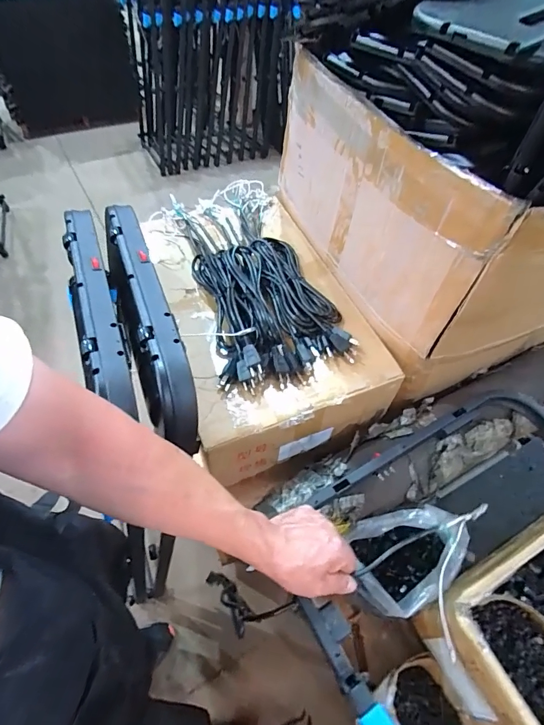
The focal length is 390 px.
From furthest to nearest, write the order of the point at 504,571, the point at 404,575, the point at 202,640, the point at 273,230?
the point at 202,640, the point at 273,230, the point at 404,575, the point at 504,571

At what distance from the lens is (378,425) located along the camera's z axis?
2.101 feet

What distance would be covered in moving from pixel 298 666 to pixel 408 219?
120.3 centimetres

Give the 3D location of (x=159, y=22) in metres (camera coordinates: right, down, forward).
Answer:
(-0.629, -1.905, 2.189)

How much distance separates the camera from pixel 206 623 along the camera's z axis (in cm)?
117.5

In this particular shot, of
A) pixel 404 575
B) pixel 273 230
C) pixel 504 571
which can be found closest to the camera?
pixel 504 571

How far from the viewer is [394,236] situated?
58.2cm

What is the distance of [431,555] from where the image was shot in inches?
25.12

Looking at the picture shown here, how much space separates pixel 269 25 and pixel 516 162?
8.383ft

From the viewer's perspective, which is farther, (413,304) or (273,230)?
(273,230)

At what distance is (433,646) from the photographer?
58.5 centimetres

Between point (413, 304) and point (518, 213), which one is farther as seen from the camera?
point (413, 304)

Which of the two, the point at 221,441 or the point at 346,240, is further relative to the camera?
the point at 346,240

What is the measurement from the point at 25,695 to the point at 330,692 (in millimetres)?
1053

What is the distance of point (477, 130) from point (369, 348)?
33.0 centimetres

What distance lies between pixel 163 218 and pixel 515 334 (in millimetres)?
707

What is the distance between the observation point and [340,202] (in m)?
0.68

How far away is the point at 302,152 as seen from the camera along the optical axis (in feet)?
2.47

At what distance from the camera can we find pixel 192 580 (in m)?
1.19

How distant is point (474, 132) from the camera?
0.48 meters

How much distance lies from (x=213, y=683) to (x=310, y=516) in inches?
36.95

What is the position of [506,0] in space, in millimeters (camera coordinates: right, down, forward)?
(281, -434, 468)

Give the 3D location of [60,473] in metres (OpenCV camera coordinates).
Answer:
(-0.190, 0.100, 0.352)
